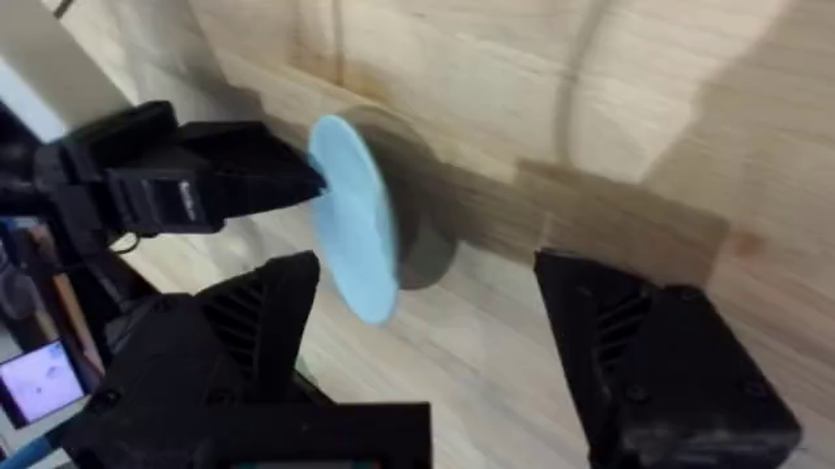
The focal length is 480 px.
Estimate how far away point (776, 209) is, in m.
0.158
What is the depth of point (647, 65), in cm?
16.4
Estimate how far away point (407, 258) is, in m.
0.283
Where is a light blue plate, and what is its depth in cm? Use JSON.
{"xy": [352, 210], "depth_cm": 27.2}
